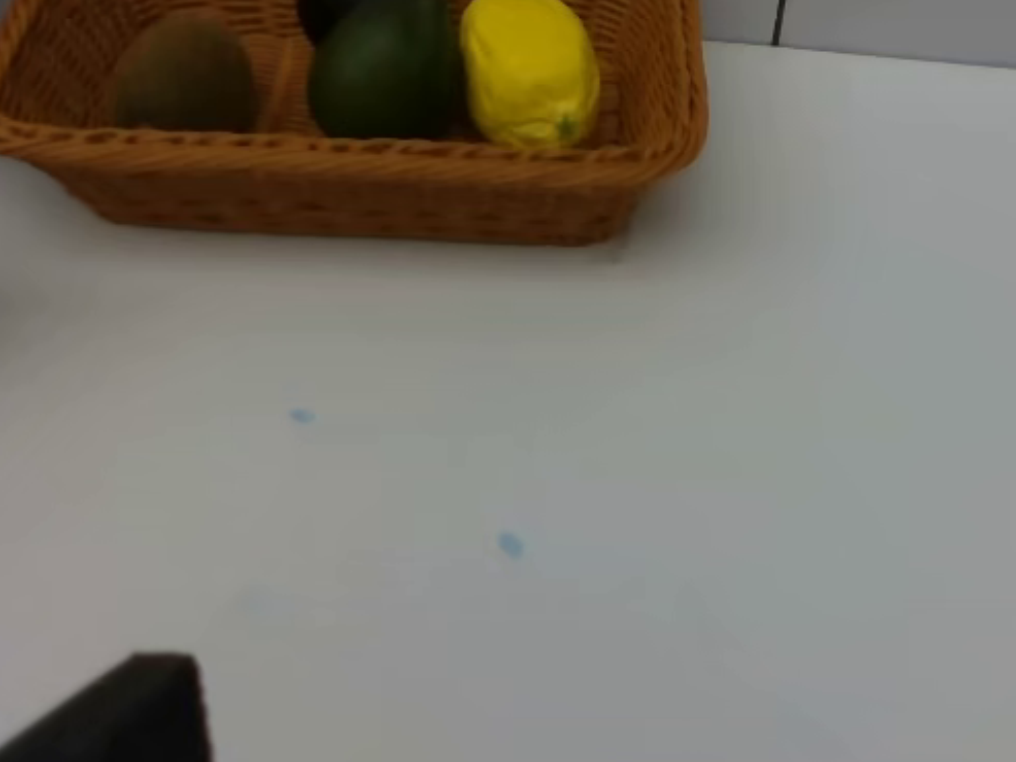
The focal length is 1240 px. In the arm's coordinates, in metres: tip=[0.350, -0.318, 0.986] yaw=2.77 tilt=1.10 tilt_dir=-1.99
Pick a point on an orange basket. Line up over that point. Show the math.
Orange basket: pixel (357, 198)
Going straight down, the gripper lands: below the picture
Gap right in the picture: about -0.100 m
Gap up in the picture: about 0.347 m
Picture right, in the arm's axes = (cos(yaw), sin(yaw)) = (cos(2.77), sin(2.77)) = (-0.932, 0.363)
Picture up, in the arm's axes = (-sin(yaw), cos(yaw)) = (-0.363, -0.932)
Move = gap right * picture right + gap up * picture up = -0.100 * (-0.932, 0.363) + 0.347 * (-0.363, -0.932) = (-0.033, -0.360) m
Goal = tip + move = (0.350, -0.318) + (-0.033, -0.360) = (0.317, -0.678) m
Distance to move = sqrt((-0.033)^2 + (-0.360)^2) = 0.362 m
Lined up to begin with (within 0.02 m)? 0.362 >= 0.02, so no
